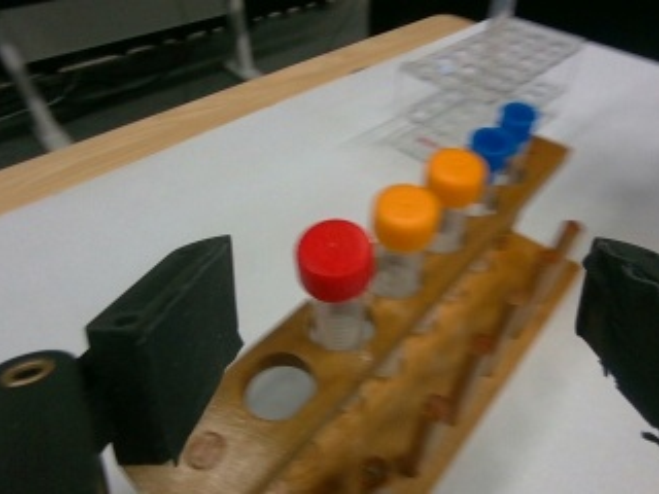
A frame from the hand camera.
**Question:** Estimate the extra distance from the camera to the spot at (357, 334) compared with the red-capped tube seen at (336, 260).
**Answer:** 2.9cm

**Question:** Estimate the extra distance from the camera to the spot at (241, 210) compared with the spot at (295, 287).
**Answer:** 5.3cm

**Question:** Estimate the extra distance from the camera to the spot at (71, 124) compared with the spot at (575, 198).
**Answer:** 128.8cm

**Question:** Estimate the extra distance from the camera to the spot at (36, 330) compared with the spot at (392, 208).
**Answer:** 12.9cm

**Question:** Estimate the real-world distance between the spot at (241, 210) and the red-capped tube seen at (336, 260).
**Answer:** 23.2cm

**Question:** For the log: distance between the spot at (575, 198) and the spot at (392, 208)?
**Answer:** 26.3cm

